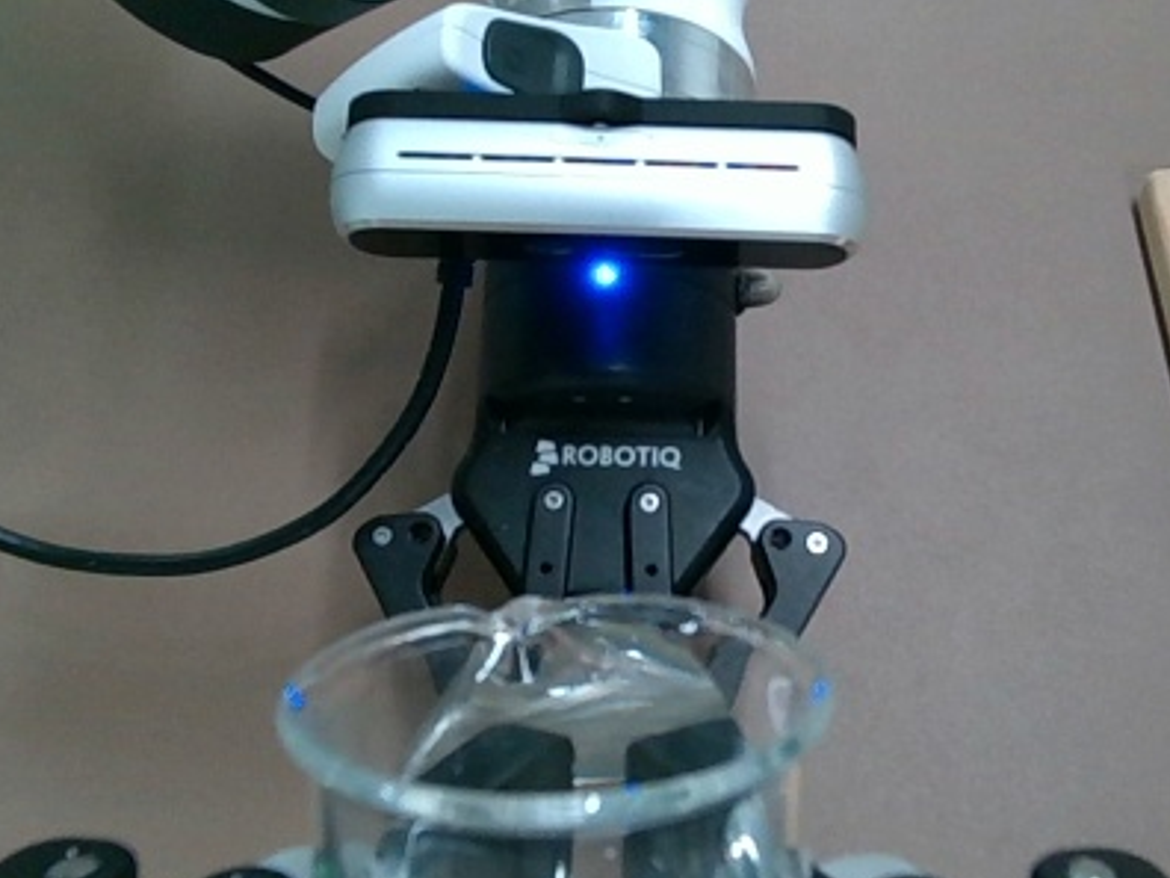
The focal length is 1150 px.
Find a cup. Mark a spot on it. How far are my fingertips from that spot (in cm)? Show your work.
Where the fingertips would meet: at (611, 796), depth ~ 16.4 cm
Cup: at (565, 876), depth ~ 11.2 cm
Ahead = object depth - fingertip depth = 11.2 - 16.4 = -5.2 cm
Right of the fingertips ~ -0.1 cm
Down from the fingertips ~ -1.1 cm
Total distance = sqrt(ahead**2 + right**2 + down**2) = sqrt((-5.2)**2 + (-0.1)**2 + (-1.1)**2) = 5.3 cm
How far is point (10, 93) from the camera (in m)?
0.481
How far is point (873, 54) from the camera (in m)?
0.478
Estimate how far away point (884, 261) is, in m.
0.433
